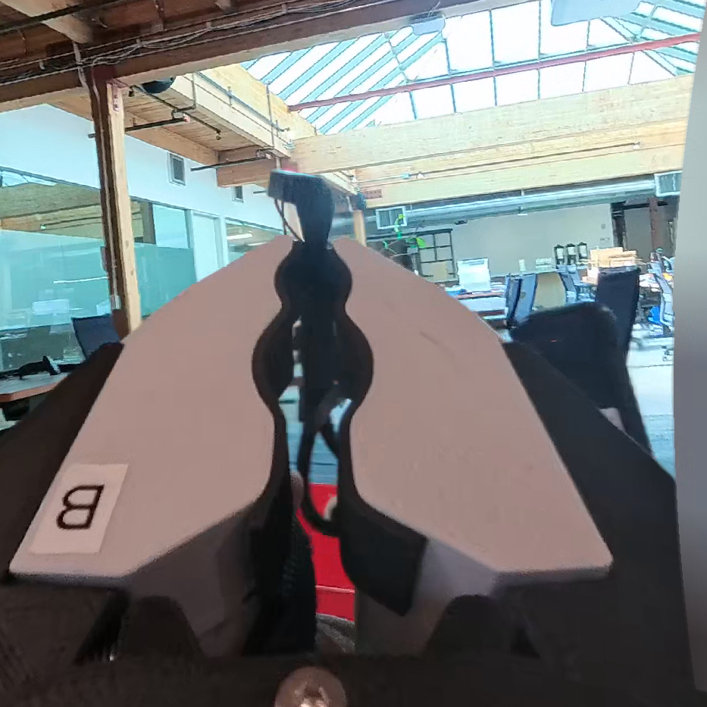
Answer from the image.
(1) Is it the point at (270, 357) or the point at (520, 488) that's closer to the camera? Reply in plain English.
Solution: The point at (520, 488), I think.
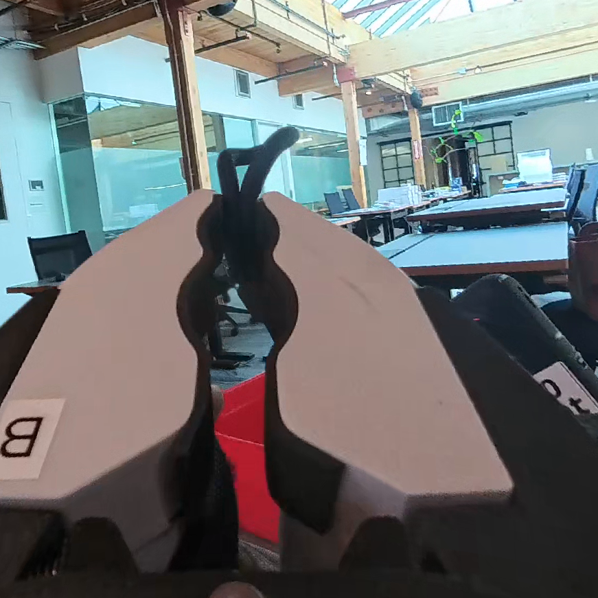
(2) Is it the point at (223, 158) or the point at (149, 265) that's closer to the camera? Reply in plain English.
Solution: The point at (149, 265), I think.
